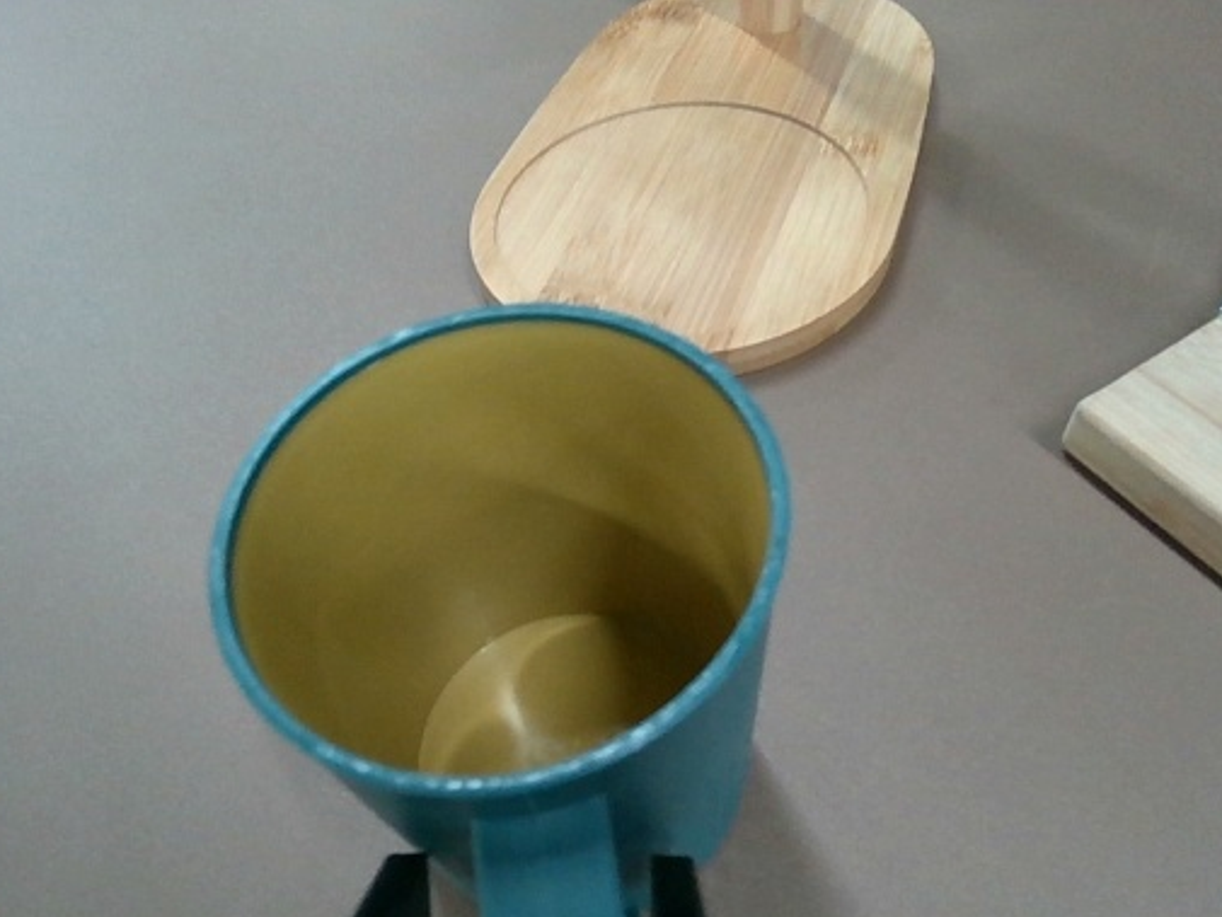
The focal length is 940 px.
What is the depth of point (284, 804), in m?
0.217
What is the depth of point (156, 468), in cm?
27.9
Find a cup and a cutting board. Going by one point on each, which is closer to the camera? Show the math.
Cup: pixel (499, 552), depth: about 20.1 cm
Cutting board: pixel (702, 185), depth: about 30.8 cm
Compare the depths: 20.1 < 30.8
Closer to the camera: cup
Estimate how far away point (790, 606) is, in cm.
23.1
